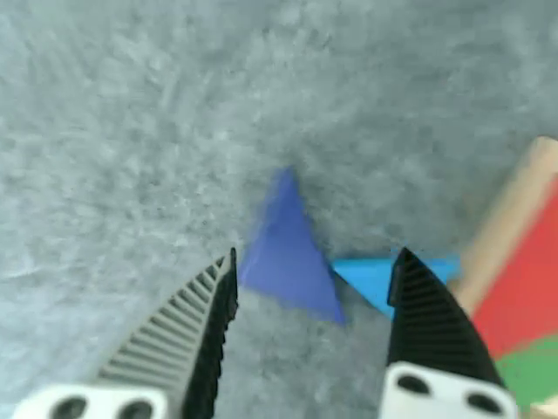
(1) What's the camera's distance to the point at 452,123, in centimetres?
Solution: Close to 12.8 centimetres.
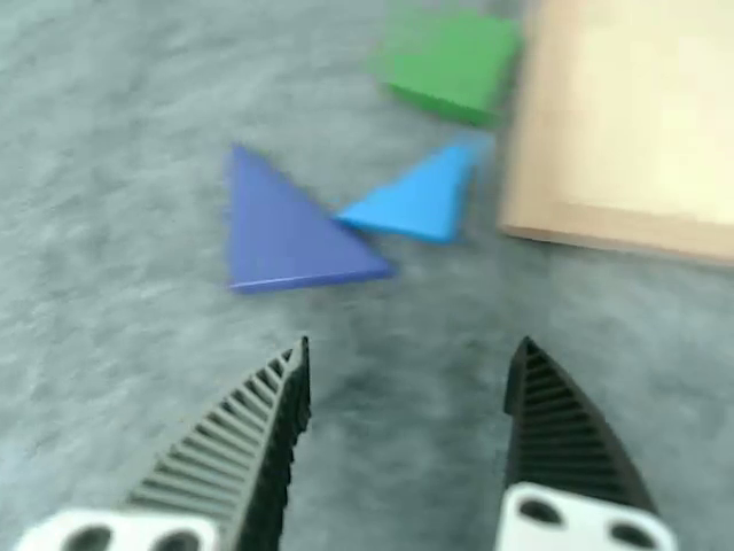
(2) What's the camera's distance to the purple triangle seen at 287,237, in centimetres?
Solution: Close to 13.3 centimetres.
